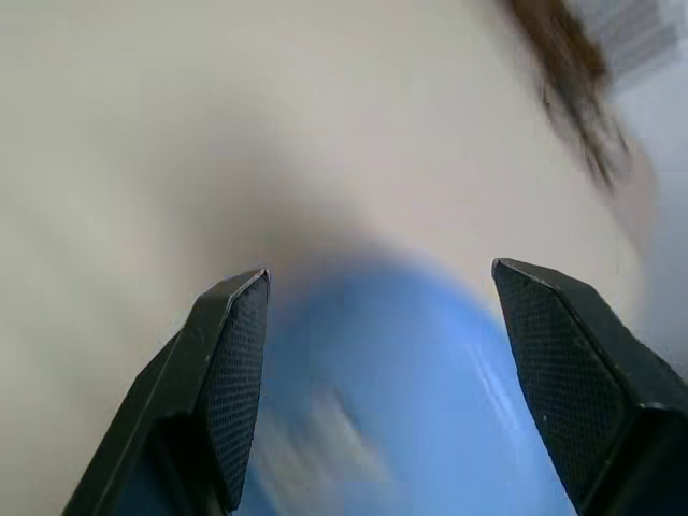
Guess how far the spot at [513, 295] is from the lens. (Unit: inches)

About 3.7 in from the camera.

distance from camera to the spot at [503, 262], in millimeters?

100 mm or so.

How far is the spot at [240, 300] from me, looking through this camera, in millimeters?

78 mm or so.

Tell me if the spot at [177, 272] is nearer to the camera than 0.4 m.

Yes.

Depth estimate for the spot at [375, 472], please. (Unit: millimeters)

170 mm or so.

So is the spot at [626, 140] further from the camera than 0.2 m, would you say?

Yes.

